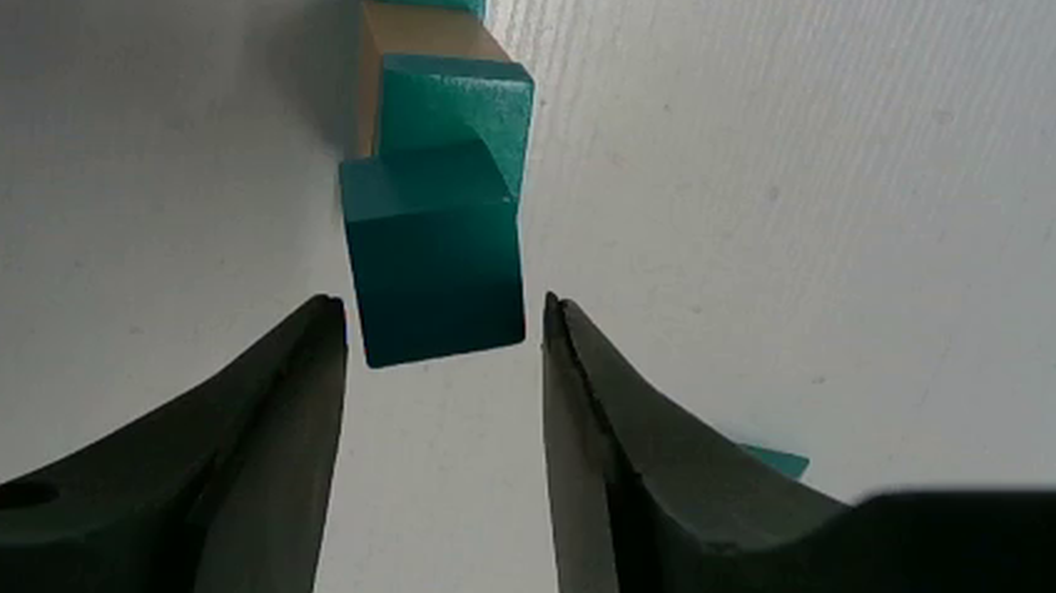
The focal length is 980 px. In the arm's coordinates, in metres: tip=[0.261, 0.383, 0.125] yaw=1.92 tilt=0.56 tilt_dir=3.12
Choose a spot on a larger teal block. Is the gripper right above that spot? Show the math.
Larger teal block: at (442, 100)
Spot straight below the gripper: (442, 317)
Error right in the picture ≈ 0.003 m
Error up in the picture ≈ 0.029 m
Picture right, in the arm's axes = (cos(yaw), sin(yaw)) = (cos(1.92), sin(1.92)) = (-0.342, 0.940)
Picture up, in the arm's axes = (-sin(yaw), cos(yaw)) = (-0.940, -0.342)
Move = error right × picture right + error up × picture up = 0.003 × (-0.342, 0.940) + 0.029 × (-0.940, -0.342) = (-0.028, -0.007) m
Target = tip + move = (0.261, 0.383) + (-0.028, -0.007) = (0.233, 0.376) m
Length of the move = √((-0.028)² + (-0.007)²) = 0.029 m
Lined up (within 0.02 m)? 0.029 ≥ 0.02, so no
